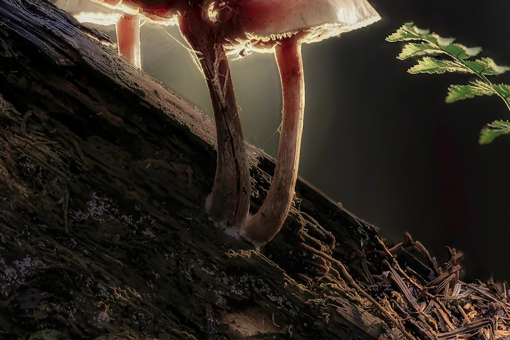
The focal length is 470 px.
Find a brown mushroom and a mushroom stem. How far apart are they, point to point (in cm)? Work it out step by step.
Brown mushroom: pixel (196, 12), depth: about 11.5 cm
Mushroom stem: pixel (225, 125), depth: about 12.3 cm
Difference across the image: about 2.9 cm
Depth difference = 12.3 - 11.5 = 0.8 cm
Distance = sqrt(difference across the image^2 + depth difference^2) = sqrt(2.9^2 + 0.8^2) = 3.0 cm
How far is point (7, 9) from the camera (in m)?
0.12
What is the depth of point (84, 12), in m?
0.15
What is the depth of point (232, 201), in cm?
12.4
